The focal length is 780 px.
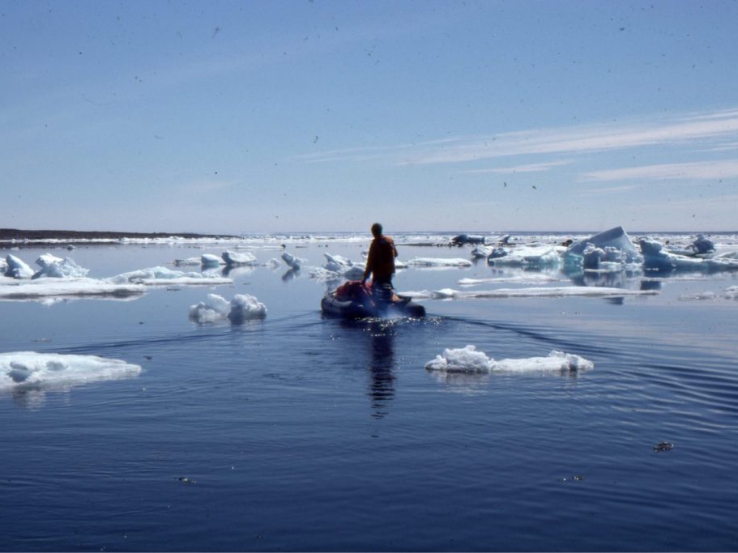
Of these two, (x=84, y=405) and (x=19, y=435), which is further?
(x=84, y=405)

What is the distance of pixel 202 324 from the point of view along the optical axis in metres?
17.8

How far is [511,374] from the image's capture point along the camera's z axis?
37.1ft

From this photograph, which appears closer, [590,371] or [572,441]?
[572,441]

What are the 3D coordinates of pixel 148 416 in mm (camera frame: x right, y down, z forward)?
(-2470, 1571, 8757)

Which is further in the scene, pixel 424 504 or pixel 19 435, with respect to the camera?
pixel 19 435

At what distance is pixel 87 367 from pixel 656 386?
311 inches

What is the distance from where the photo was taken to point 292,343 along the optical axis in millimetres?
14815

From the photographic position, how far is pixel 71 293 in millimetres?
25281

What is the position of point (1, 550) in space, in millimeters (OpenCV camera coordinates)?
(-2446, 1822, 5187)

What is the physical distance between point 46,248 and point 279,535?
6637cm

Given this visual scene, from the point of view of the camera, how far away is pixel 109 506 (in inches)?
233

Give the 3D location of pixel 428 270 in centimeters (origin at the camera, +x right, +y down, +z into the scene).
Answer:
(312, -34, 4141)

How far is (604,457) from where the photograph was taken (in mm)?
7170

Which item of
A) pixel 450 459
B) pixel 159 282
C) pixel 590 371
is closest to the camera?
pixel 450 459

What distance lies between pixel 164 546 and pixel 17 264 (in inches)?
1194

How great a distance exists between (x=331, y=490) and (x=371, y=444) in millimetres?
1384

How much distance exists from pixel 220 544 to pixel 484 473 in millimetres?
2473

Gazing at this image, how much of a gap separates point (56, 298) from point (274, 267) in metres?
20.2

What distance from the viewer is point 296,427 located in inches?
325

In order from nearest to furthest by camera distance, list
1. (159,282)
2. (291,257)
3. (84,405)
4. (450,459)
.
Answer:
(450,459) → (84,405) → (159,282) → (291,257)

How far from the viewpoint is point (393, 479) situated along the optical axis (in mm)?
6573

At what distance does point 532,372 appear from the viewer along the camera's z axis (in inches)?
450
